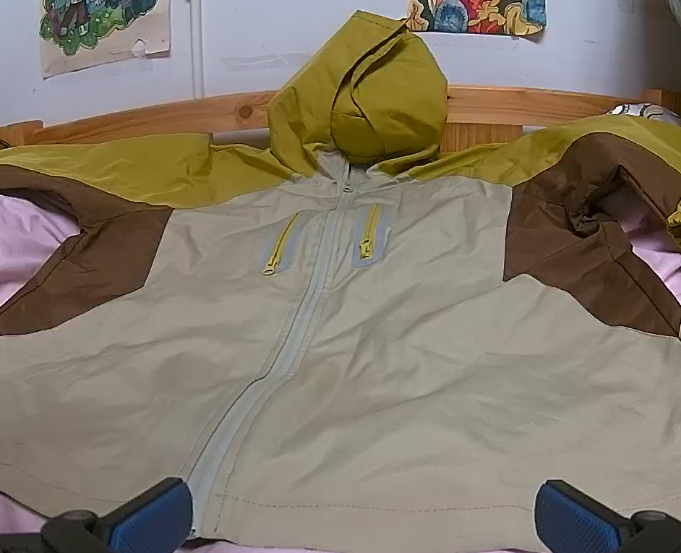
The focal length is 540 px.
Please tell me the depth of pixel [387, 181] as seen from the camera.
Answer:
Pixel [387, 181] sits about 69.6 centimetres away.
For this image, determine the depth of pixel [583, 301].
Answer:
About 38.0 centimetres.
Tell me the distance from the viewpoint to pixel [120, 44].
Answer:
Estimated at 78.2 centimetres.
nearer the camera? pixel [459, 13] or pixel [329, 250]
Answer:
Pixel [329, 250], it seems.
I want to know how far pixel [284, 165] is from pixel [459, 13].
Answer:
Estimated: 35.1 centimetres.
